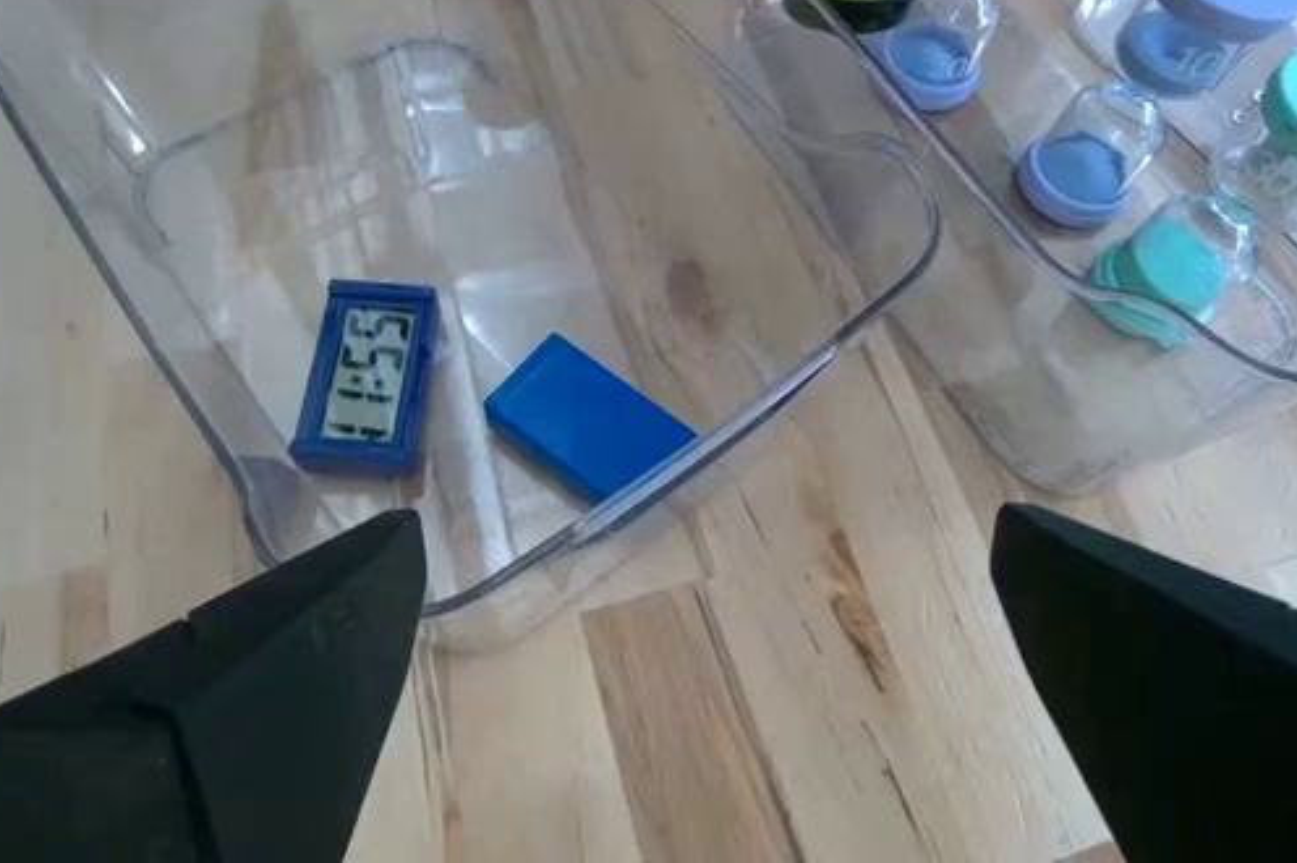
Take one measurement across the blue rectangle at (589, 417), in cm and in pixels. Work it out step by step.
Real size ≈ 3.7 cm
Opposite edges: (550, 471), (620, 377)
Apparent size = √((620 - 550)² + (471 - 377)²) = 117 px
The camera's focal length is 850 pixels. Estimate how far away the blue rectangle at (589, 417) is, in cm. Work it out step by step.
Distance = focal length · real size / apparent size = 850 · 3.7 / 117 = 26.9 cm
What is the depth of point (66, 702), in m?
0.059
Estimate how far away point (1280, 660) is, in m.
0.066
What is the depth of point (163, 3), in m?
0.351
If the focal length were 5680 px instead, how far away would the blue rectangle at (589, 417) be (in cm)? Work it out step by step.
Distance = focal length · real size / apparent size = 5680 · 3.7 / 117 = 179.6 cm
